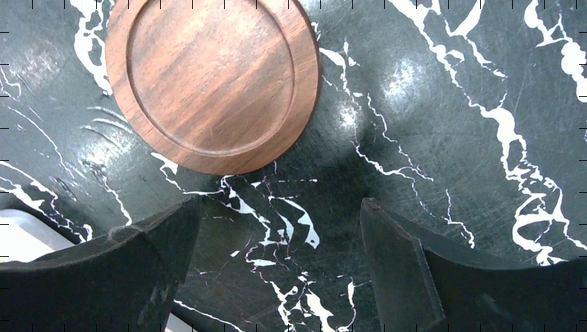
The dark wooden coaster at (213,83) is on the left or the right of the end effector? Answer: Left
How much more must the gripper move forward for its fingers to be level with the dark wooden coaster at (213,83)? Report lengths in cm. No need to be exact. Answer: 3 cm
